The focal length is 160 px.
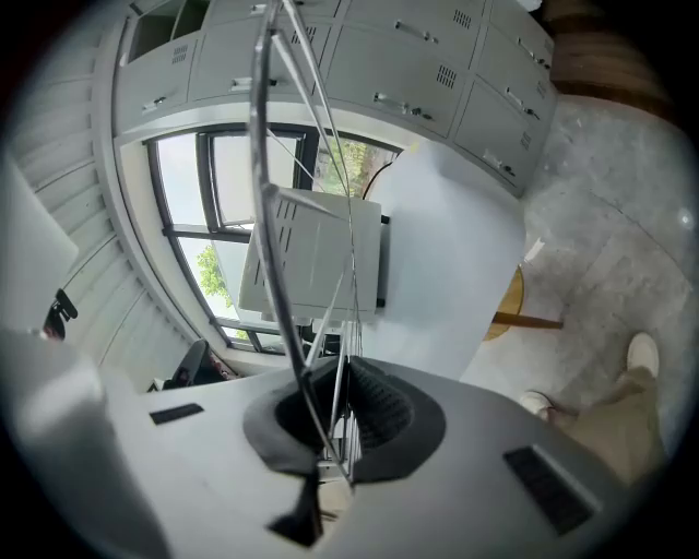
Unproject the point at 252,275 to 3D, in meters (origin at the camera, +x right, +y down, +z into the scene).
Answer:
(-0.172, -0.004, 0.269)

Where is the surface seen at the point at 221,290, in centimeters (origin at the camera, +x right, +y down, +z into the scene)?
(-169.8, 17.5, 186.3)

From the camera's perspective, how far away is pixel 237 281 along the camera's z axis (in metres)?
1.758

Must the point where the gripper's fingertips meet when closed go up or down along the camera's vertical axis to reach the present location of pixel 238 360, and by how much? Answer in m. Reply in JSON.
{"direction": "down", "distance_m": 1.573}

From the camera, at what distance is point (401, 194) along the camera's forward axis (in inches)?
12.30

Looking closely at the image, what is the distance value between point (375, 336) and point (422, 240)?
224 mm

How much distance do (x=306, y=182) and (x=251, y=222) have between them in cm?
71.7

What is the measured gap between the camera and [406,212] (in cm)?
28.8

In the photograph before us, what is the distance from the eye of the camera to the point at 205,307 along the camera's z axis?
2022mm

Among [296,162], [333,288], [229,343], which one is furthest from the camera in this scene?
[229,343]

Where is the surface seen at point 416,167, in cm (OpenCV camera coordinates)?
(12.6, -20.6, 26.1)

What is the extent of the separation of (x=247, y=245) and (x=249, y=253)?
1.448m

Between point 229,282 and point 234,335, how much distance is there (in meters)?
1.551

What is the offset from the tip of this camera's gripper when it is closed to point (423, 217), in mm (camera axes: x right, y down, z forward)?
(124, -148, 133)

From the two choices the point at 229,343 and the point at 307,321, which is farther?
the point at 229,343

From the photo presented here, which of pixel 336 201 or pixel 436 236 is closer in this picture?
pixel 436 236

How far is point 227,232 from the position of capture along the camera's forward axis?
1.281 metres

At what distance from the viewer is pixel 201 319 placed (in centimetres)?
198.3

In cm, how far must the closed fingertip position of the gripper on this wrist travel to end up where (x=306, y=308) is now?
19.0

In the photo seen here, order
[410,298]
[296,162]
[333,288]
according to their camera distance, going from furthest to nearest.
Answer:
[296,162] → [333,288] → [410,298]

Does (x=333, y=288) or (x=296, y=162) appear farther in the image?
(x=296, y=162)

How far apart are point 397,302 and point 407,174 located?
256 millimetres

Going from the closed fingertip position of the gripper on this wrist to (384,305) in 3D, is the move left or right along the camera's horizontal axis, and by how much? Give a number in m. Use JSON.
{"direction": "right", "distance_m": 0.080}

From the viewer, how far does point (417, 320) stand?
0.739ft

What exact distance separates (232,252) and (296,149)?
118.8cm

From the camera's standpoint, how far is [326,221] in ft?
1.029

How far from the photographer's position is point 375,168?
1.198 metres
